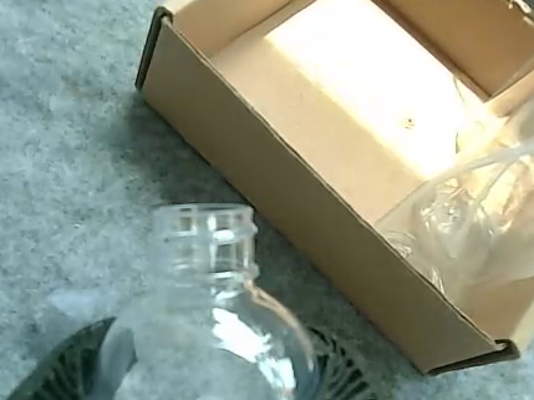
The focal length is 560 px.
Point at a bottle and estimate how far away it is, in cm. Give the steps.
Position in the image: (206, 380)
Opposite edges: (97, 365), (315, 365)
Span in pixels = 315 - 97 = 218 px
True span ~ 4.2 cm
Depth = focal length * true span / span in pixels = 560 * 4.2 / 218 = 10.8 cm
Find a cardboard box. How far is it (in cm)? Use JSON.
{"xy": [305, 66], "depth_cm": 24.7}
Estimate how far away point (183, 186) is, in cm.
20.1
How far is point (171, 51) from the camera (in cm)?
18.1
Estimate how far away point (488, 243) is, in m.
0.22
